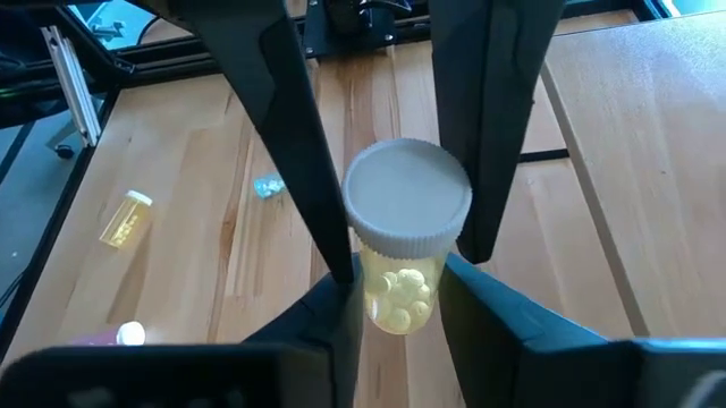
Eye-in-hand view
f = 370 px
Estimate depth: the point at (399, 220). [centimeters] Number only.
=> 7.2
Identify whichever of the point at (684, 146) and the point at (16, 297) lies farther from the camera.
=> point at (16, 297)
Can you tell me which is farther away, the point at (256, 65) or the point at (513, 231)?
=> point at (513, 231)
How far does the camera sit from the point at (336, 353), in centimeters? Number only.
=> 6.0
